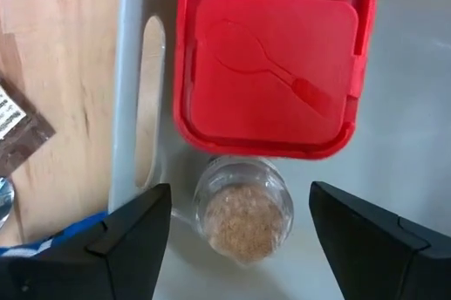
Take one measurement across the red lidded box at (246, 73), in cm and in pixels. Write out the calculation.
Actual span ≈ 4.7 cm
Endpoints: (175, 71), (364, 78)
Apparent span = sqrt((364 - 175)^2 + (78 - 71)^2) = 189 px
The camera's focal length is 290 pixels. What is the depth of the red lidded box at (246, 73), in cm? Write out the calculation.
Distance from the camera = focal length * actual span / apparent span = 290 * 4.7 / 189 = 7.2 cm
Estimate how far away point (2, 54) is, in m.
0.158
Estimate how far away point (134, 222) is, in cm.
7.3
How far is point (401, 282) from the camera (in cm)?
6.2
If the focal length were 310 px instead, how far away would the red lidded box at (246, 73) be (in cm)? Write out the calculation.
Distance from the camera = focal length * actual span / apparent span = 310 * 4.7 / 189 = 7.7 cm
